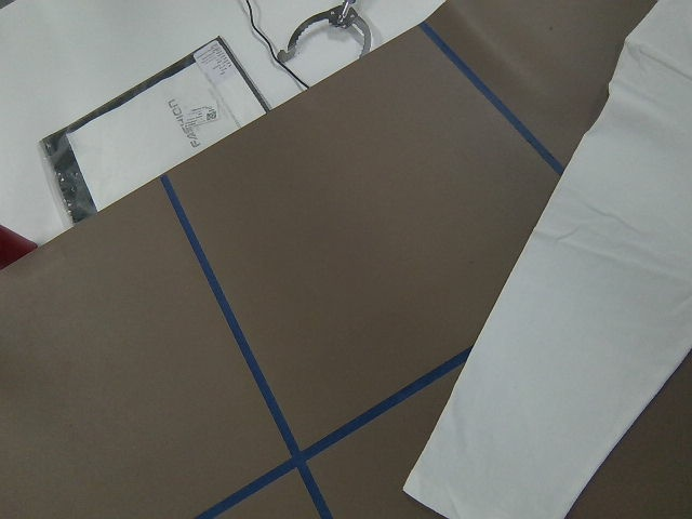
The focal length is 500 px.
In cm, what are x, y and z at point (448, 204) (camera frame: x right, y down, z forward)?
(11.5, -6.5, 56.9)

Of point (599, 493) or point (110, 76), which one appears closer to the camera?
point (599, 493)

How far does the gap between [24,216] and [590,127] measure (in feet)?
2.734

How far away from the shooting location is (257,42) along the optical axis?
0.854 m

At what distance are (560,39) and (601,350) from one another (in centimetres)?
39.0

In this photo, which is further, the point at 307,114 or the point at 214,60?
the point at 214,60

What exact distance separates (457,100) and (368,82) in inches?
4.69

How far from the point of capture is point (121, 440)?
0.536 meters

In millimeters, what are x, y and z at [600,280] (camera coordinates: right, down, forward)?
(256, 18, 508)

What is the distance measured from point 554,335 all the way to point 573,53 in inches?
14.02

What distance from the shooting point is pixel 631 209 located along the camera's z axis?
52.9 centimetres

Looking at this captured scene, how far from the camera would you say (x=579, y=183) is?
0.550m

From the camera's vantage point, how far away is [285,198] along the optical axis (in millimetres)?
611

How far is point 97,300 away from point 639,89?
0.684m

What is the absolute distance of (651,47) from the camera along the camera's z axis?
1.953 ft

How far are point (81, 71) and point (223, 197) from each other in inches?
19.74

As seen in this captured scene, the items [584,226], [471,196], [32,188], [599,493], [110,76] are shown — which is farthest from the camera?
[110,76]

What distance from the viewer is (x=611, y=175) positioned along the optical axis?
0.547m

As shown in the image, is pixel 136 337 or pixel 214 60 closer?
pixel 136 337

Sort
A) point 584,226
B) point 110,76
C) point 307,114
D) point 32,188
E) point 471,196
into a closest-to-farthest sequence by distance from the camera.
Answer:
point 584,226 < point 471,196 < point 307,114 < point 32,188 < point 110,76

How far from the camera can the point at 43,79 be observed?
0.917m

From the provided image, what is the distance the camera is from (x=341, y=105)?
648 mm

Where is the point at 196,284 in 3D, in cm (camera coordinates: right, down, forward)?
(-17.6, 2.6, 58.9)
